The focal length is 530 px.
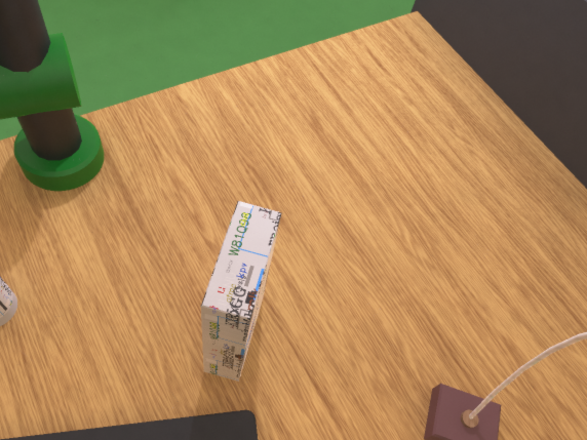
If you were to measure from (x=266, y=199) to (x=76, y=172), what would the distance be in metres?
0.212

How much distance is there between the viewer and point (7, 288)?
1.622 ft

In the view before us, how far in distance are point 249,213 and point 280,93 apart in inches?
13.75

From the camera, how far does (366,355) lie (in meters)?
0.540

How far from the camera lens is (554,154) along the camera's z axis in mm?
718

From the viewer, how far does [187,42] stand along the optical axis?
2.018m

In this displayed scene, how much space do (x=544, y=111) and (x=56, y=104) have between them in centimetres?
59.8

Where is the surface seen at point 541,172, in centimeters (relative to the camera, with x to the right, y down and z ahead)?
(32.8, -6.2, 69.9)

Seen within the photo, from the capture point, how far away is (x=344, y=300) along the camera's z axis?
0.568 m

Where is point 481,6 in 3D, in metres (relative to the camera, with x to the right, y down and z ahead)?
(0.259, -0.294, 0.729)

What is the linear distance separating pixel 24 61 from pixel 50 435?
326mm

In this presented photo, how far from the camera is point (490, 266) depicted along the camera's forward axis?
61.5 centimetres

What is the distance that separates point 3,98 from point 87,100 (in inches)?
57.11

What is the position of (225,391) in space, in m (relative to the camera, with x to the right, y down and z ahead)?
(-0.066, 0.164, 0.503)

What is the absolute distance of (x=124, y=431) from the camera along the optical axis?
0.462 metres

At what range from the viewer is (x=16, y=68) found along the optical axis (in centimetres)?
46.0

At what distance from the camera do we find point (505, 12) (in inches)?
27.56
